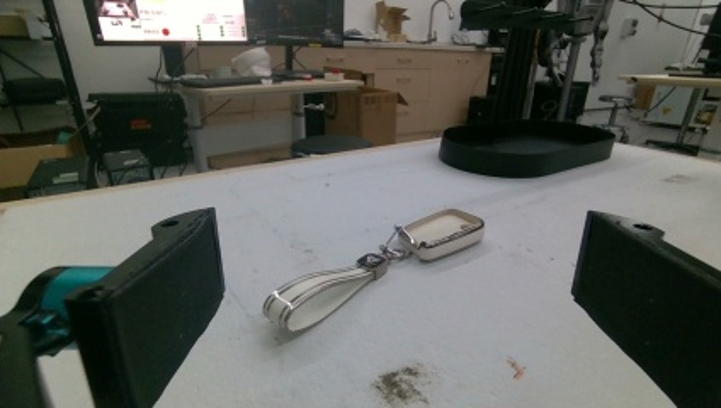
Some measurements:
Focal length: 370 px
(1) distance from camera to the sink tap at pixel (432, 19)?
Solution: Somewhere near 10.3 feet.
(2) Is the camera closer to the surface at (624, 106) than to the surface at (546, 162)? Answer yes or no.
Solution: No
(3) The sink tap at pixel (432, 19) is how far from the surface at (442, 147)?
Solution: They're about 10.1 feet apart.
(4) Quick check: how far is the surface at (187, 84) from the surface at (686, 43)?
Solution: Estimated: 13.4 feet.
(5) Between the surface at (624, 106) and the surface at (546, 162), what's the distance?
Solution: I get 13.2 feet.
